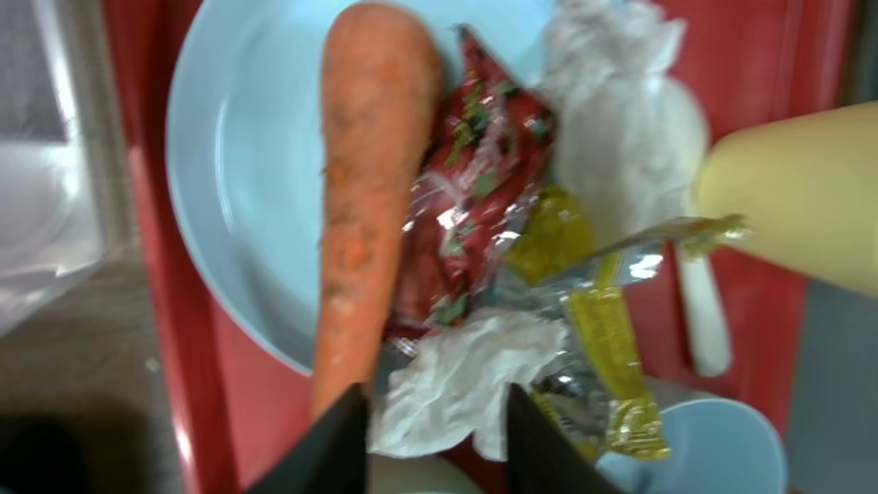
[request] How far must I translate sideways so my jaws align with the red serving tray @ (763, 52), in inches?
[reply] 6.2 inches to the right
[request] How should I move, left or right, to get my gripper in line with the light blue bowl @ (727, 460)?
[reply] right
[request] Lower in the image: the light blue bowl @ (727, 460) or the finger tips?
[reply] the light blue bowl @ (727, 460)
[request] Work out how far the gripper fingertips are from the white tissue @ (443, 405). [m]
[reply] about 0.059 meters
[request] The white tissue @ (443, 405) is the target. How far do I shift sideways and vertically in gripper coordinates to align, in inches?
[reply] 0.1 inches to the right / 1.6 inches down
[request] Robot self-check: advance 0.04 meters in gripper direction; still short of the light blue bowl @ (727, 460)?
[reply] yes
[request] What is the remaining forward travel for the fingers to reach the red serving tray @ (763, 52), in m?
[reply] about 0.164 meters
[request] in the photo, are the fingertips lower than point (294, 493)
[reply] no
